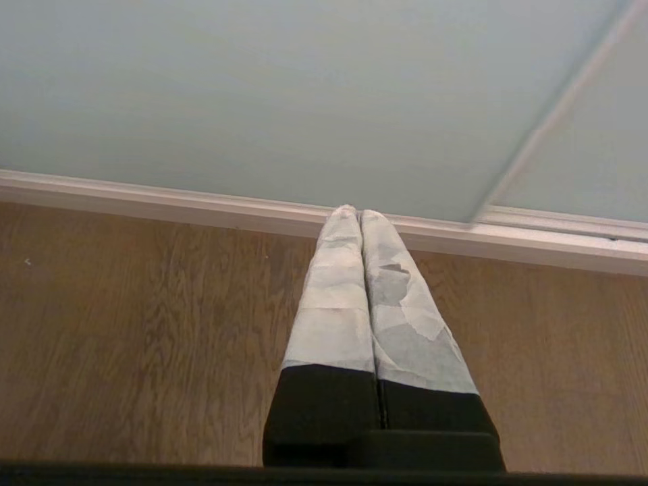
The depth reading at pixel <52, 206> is 31 in.
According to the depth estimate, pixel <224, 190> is 29 in from the camera.
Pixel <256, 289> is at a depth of 30 in.
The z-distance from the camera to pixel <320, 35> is 17 in.
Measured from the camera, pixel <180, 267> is 30 in away.
